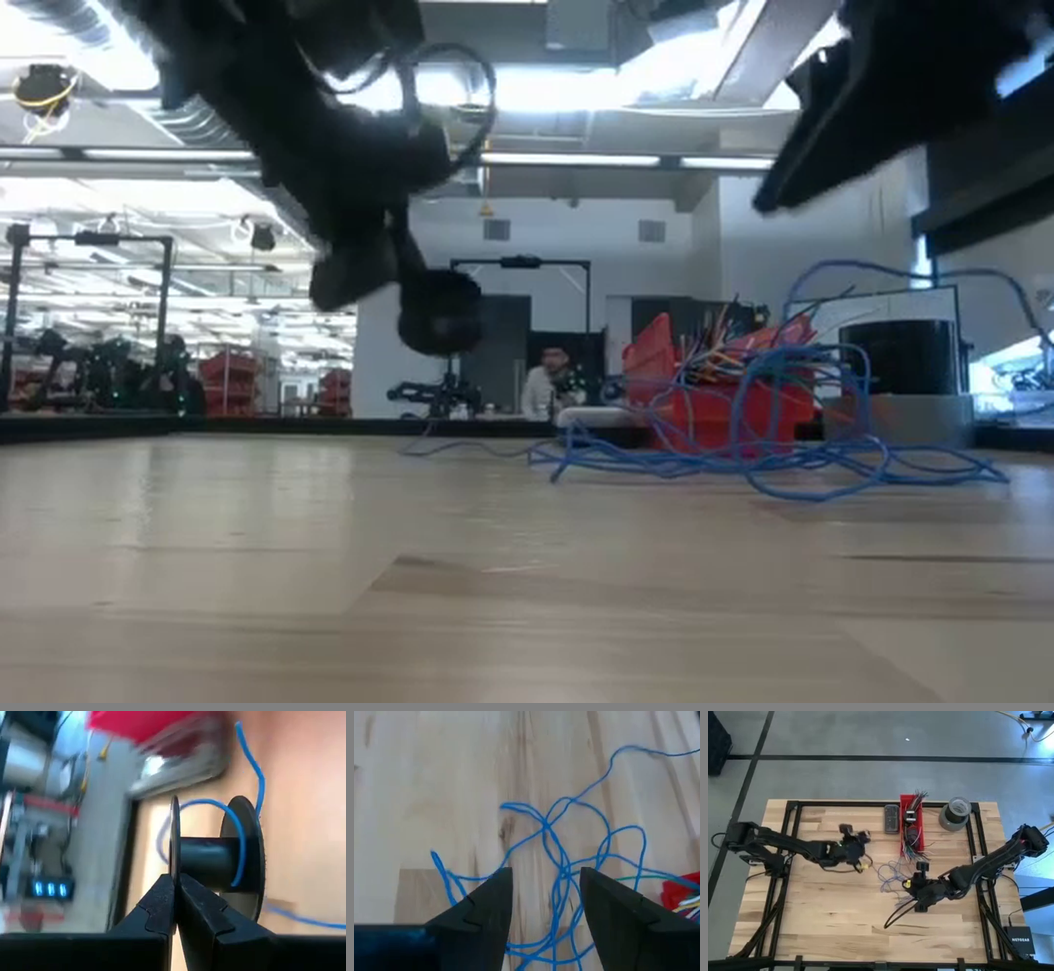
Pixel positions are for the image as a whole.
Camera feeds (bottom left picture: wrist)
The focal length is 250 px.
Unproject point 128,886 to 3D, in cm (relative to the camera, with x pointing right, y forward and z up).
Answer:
(-6.6, 35.3, -6.6)

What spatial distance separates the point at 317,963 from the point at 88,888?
7.838 feet

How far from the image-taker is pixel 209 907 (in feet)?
0.24

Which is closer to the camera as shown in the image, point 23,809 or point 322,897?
point 322,897

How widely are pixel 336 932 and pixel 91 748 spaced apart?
3.14 metres

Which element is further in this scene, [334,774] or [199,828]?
[199,828]

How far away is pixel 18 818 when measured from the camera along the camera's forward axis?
8.486 feet

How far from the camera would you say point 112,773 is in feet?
7.64

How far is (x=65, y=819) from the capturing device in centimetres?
287.7

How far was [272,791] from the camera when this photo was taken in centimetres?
22.1

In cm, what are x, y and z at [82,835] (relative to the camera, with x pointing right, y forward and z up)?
(-98.9, 260.1, 5.8)

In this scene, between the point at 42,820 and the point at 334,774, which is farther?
the point at 42,820

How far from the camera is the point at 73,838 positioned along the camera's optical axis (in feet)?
9.23

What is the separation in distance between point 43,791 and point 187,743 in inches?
123.48

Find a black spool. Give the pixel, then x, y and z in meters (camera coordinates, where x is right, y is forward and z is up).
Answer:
(214, 855), at (0.020, 0.126, -0.007)

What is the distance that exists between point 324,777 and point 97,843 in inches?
88.69

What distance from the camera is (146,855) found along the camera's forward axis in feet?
1.10

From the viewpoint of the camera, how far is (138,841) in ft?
1.17
